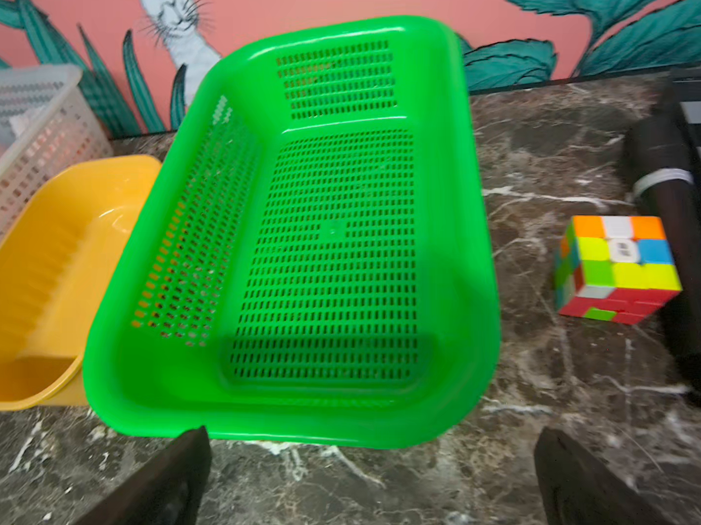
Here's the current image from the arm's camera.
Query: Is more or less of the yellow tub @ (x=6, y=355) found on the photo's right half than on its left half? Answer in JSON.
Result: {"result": "less"}
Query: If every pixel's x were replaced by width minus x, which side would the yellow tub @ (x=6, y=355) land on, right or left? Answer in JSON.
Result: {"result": "right"}
